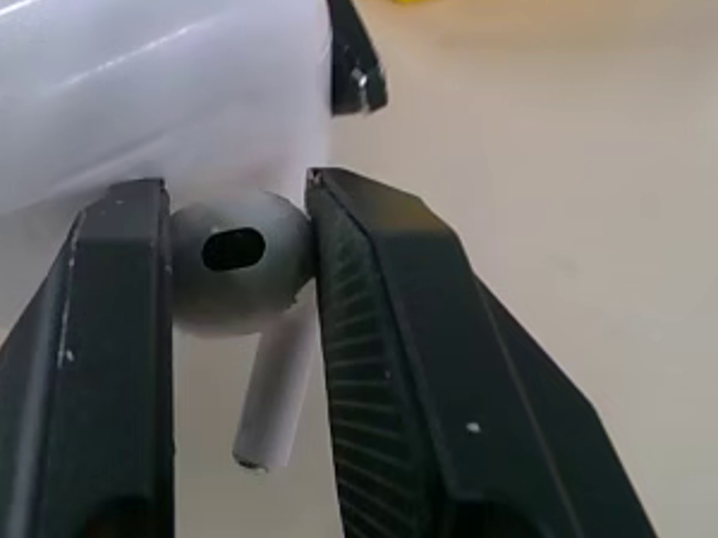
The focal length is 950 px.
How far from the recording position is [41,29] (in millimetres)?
97

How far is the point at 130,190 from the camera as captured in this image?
9.1cm

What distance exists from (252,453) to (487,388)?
5.6 centimetres

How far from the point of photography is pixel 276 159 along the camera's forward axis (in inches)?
4.53

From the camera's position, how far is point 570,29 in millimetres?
375

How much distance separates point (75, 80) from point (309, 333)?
38mm

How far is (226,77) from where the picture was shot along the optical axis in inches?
4.15

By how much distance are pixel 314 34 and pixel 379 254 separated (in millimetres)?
42

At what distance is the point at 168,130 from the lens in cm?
10.5

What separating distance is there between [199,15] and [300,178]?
0.026 m

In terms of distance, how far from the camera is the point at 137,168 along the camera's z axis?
0.106 metres

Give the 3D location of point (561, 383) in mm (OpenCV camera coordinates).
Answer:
(14, 8, 71)

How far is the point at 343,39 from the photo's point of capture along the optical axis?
126mm

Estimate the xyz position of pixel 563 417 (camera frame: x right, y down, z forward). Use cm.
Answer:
(1.4, 1.0, 6.9)

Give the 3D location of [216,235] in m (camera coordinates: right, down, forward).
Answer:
(-0.014, -0.003, 0.094)

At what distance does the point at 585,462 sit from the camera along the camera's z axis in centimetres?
6.7
